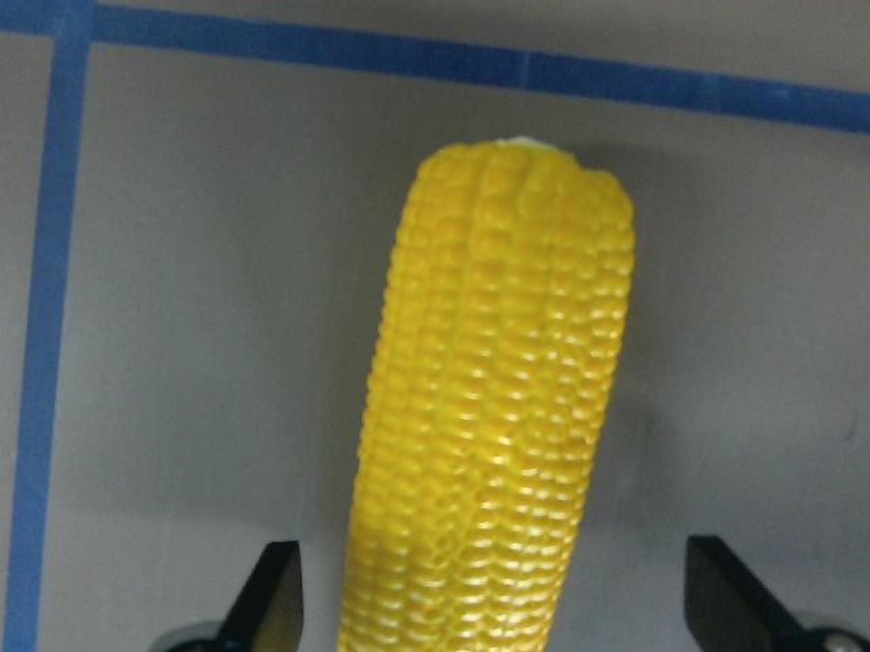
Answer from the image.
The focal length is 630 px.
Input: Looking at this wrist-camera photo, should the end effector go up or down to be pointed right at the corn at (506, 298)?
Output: up
